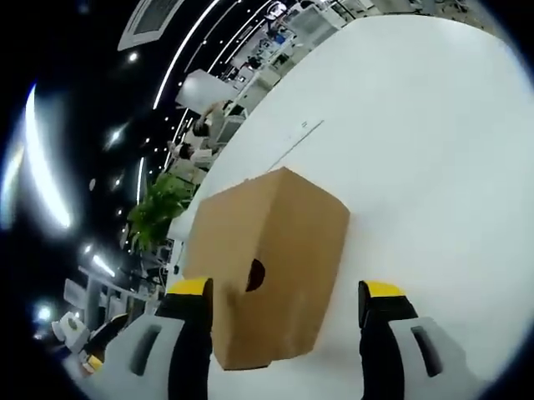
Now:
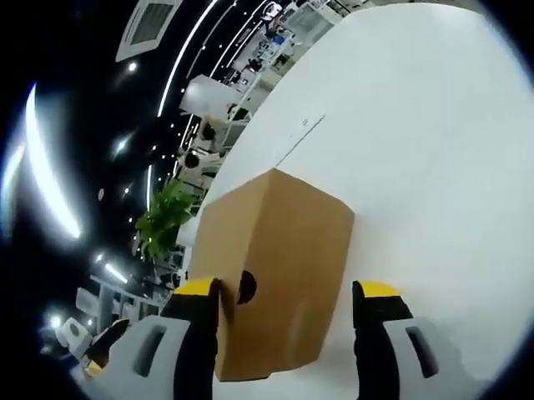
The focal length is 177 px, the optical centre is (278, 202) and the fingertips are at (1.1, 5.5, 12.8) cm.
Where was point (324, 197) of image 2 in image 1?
[326, 197]
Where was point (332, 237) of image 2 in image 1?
[329, 235]
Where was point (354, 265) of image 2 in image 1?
[349, 262]
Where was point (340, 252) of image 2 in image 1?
[336, 250]
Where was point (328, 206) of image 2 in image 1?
[328, 205]
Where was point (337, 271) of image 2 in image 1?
[332, 268]
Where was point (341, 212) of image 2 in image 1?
[339, 211]
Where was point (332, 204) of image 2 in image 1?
[332, 203]
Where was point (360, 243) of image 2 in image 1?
[354, 242]
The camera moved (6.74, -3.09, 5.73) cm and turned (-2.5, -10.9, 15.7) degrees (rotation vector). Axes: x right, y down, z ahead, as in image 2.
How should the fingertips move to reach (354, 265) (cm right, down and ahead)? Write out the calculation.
Match in image 1: (349, 262)
Lens distortion: too large to triangulate
Depth by eye ≈ 13.5 cm
Right of the camera ≈ 6.5 cm
Down from the camera ≈ 5.4 cm
Offset = (right, down, depth) - fingertips = (6.5, 5.4, 13.5) - (1.1, 5.5, 12.8) = (5.4, -0.1, 0.7) cm
Would the fingertips close on that exact spot? no
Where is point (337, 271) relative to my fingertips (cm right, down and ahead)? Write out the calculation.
Match in image 1: (332, 268)
Lens distortion: too large to triangulate
Depth by eye ≈ 13.5 cm
Right of the camera ≈ 5.0 cm
Down from the camera ≈ 5.8 cm
Offset = (right, down, depth) - fingertips = (5.0, 5.8, 13.5) - (1.1, 5.5, 12.8) = (3.9, 0.3, 0.7) cm
Would the fingertips close on that exact spot? maybe
